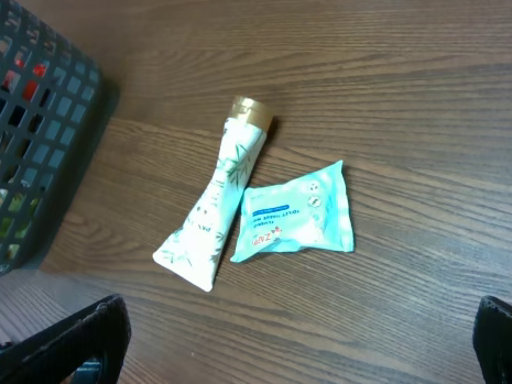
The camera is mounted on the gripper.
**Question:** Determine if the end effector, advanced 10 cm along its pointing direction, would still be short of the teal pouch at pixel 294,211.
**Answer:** Yes.

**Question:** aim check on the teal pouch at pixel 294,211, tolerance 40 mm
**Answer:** No.

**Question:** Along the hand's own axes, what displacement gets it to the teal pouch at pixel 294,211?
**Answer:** 0.6 cm left, 9.6 cm down and 23.0 cm forward.

